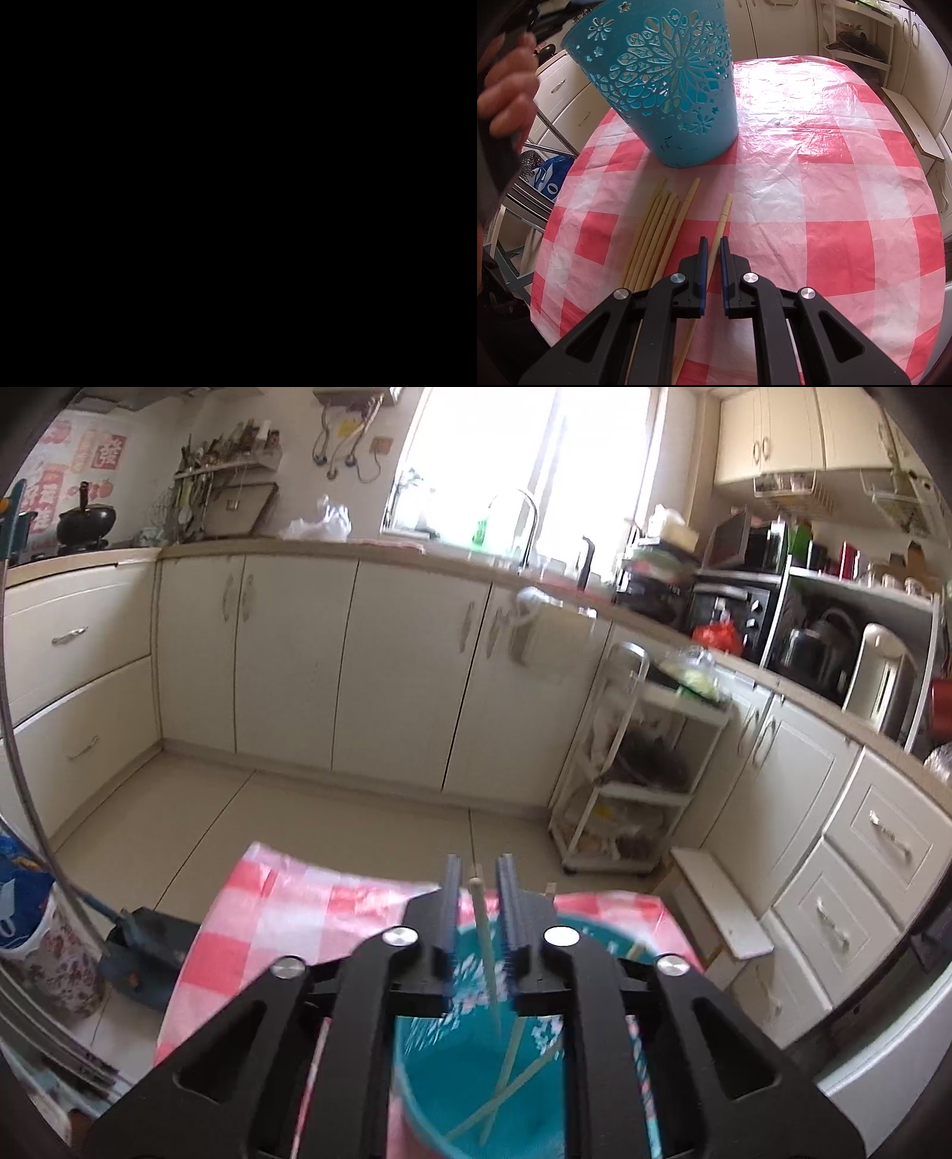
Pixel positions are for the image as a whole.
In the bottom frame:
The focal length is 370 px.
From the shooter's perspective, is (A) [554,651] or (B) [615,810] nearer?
(A) [554,651]

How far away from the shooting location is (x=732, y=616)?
1021 mm

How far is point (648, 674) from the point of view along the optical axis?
2.921ft

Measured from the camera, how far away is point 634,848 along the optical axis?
3.590 ft

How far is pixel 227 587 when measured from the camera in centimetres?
81.7

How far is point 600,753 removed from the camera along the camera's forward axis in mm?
1022

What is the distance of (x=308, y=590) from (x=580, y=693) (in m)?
0.86

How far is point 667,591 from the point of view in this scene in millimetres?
1188

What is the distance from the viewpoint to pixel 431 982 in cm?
6.8

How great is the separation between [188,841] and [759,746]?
5.212 ft

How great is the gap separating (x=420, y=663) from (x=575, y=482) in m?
1.19

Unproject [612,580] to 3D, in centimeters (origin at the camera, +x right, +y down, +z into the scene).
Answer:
(62.4, -86.4, 140.1)

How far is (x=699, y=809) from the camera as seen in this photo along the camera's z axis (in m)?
0.98

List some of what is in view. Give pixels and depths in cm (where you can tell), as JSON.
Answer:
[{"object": "holder", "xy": [452, 1089]}, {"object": "white shelf cart", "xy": [635, 768], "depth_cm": 99.6}]

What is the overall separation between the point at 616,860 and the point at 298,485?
6.285 feet

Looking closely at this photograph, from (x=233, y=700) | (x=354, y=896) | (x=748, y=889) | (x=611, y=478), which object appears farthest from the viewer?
(x=611, y=478)

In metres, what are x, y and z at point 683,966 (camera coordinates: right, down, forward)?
(0.045, 0.042, 0.062)

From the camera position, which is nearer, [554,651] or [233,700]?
[554,651]
